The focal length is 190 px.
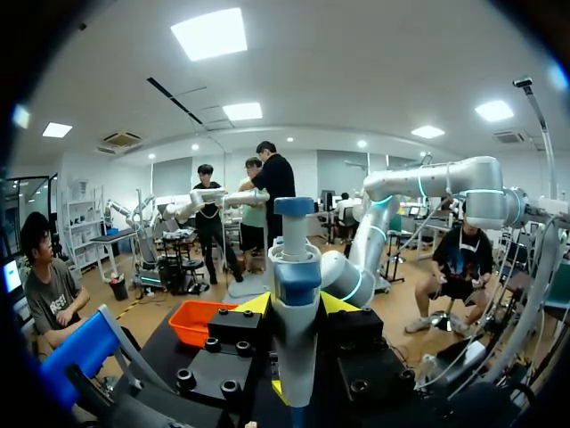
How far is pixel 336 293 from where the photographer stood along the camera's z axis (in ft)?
1.365

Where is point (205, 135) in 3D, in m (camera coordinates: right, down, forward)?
(-1.832, -1.803, 3.306)

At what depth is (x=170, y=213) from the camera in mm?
1521

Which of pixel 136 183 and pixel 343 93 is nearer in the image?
pixel 343 93

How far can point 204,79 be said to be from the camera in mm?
1552

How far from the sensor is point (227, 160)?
4.948 m

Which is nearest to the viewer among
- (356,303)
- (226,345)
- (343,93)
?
(226,345)

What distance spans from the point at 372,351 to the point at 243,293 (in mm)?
2201

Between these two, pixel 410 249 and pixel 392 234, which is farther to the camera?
pixel 410 249

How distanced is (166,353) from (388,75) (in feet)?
9.342

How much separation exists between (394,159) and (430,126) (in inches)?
110.09

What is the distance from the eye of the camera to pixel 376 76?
158.8 centimetres

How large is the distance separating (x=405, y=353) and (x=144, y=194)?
703.9cm

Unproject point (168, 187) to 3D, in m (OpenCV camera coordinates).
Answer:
(-3.957, -1.123, 4.966)

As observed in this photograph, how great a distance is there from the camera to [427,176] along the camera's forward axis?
1.421 ft

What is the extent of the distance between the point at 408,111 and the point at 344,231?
3184 mm

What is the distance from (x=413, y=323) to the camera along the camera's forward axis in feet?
4.320

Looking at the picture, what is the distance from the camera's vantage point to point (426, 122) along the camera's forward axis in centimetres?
257.9

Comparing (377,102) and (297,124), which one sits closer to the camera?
(377,102)

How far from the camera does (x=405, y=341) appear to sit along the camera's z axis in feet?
3.937

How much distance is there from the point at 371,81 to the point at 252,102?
173.4 centimetres

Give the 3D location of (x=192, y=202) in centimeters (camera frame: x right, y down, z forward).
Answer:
(-85.5, -17.2, 143.4)

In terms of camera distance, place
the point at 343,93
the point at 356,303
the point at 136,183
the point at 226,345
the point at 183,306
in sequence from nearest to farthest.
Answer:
the point at 226,345, the point at 356,303, the point at 183,306, the point at 343,93, the point at 136,183
